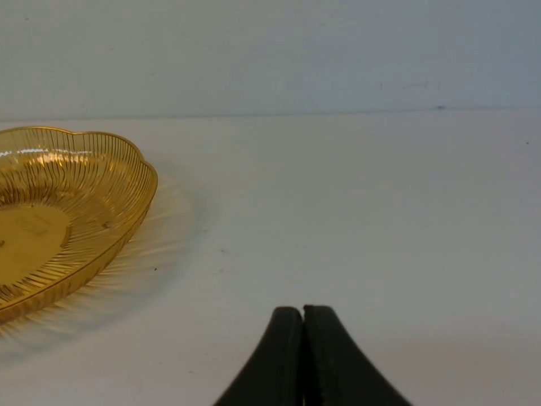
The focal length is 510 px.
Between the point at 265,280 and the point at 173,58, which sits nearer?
the point at 265,280

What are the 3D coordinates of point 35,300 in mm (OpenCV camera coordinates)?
(-150, 62, 332)

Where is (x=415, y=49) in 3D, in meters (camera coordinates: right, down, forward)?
(0.153, -0.162, 0.539)

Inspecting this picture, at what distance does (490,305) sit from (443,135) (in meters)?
0.243

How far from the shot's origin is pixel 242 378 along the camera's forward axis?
0.084 m

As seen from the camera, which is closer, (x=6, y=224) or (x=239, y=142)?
(x=6, y=224)

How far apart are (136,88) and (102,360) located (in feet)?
1.141

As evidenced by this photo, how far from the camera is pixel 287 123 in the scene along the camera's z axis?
570 millimetres

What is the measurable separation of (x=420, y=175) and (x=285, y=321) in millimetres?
394

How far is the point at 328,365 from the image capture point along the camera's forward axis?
8.7 cm

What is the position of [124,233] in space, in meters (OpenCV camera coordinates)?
(-0.106, 0.022, 0.375)

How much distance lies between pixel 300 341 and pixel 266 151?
43.2cm

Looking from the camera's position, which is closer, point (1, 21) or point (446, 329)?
point (446, 329)

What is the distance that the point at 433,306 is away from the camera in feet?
1.101

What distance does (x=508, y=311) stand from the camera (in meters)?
0.329

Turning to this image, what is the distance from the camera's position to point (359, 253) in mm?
383

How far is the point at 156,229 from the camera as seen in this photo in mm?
419

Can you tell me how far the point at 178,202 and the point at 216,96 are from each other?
0.582ft

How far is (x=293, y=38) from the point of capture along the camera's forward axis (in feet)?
1.757

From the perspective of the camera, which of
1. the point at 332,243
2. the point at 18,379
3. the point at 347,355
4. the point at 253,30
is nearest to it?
the point at 347,355

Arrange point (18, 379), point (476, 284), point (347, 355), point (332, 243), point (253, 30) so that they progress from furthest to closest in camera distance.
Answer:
point (253, 30)
point (332, 243)
point (476, 284)
point (18, 379)
point (347, 355)

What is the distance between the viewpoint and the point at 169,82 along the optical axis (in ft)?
1.876

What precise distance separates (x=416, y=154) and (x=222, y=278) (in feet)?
0.805
